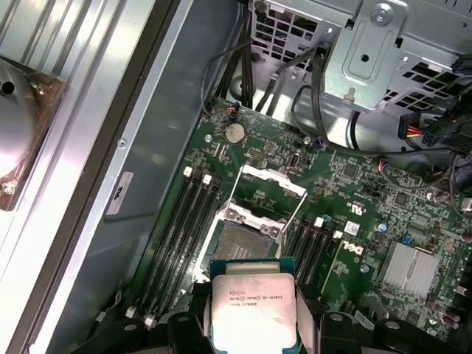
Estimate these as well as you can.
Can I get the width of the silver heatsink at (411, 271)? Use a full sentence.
The physical width of the silver heatsink at (411, 271) comes out to 0.047 metres.
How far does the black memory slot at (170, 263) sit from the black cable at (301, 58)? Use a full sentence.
The real-world distance between the black cable at (301, 58) and the black memory slot at (170, 263) is approximately 0.240 metres.
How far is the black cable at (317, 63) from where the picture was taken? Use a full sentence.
From the lens, the black cable at (317, 63) is about 0.232 metres away.
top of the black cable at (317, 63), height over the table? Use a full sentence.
The top of the black cable at (317, 63) is 0.089 metres above the table.
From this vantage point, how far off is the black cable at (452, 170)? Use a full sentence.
The depth at the black cable at (452, 170) is 0.279 metres.
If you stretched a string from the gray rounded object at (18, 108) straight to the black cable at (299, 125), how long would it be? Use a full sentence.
The straight-line distance between the gray rounded object at (18, 108) and the black cable at (299, 125) is 0.289 metres.
